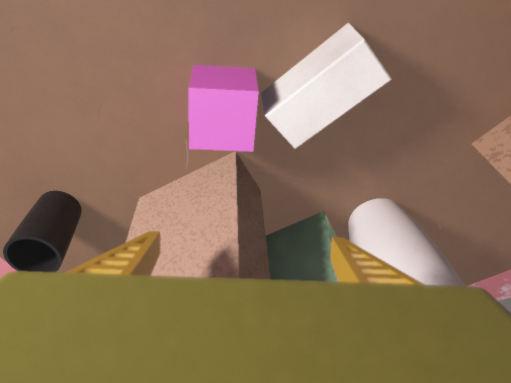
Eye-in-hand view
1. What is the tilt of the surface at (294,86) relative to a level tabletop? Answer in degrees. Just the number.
89
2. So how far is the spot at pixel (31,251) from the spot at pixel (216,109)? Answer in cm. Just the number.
14
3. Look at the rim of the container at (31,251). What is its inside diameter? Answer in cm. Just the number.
3
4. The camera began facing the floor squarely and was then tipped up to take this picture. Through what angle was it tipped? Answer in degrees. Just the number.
36
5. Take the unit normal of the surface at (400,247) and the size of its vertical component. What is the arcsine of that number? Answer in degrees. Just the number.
4
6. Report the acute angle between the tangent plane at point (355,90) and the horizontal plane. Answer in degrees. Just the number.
0
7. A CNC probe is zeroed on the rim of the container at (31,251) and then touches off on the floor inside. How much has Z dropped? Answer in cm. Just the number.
4
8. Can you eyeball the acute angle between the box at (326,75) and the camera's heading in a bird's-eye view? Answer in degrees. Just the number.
55
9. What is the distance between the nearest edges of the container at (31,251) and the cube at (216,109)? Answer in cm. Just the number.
9
